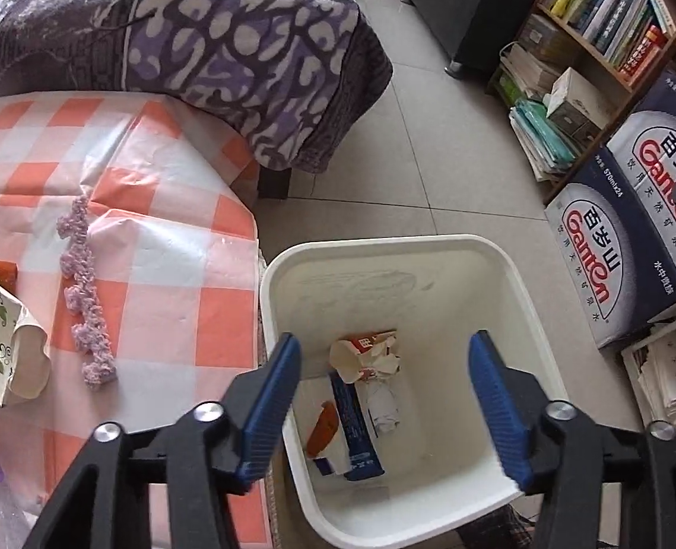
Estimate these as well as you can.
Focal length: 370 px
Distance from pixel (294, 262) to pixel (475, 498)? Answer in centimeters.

22cm.

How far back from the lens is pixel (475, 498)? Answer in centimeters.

22cm.

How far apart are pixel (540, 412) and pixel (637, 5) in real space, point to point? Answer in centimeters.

91cm.

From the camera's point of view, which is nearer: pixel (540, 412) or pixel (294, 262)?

Pixel (540, 412).

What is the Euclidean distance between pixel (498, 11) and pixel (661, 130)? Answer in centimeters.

61cm.

